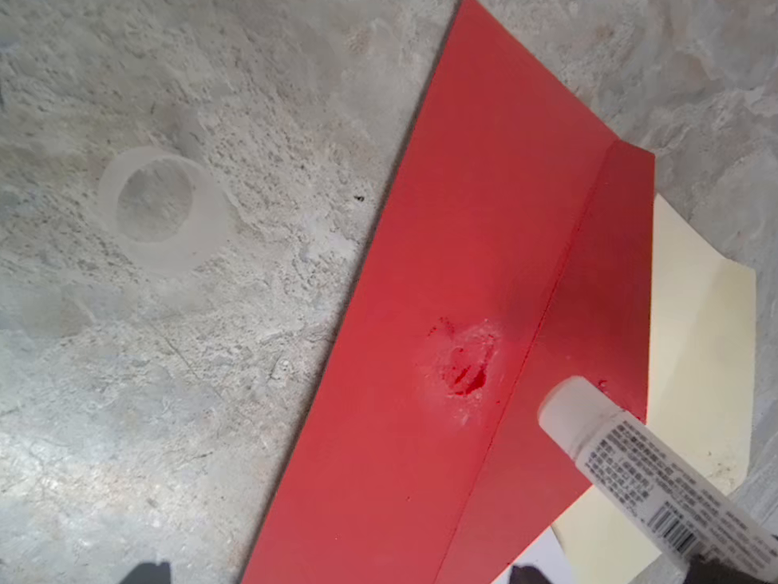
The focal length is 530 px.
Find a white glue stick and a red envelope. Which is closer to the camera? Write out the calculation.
White glue stick: at (662, 494), depth ≈ 16.3 cm
Red envelope: at (503, 287), depth ≈ 22.5 cm
Compare the depths: 16.3 < 22.5
Closer: white glue stick
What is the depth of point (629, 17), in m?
0.22
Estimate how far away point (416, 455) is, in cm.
22.5
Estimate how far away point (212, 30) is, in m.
0.14
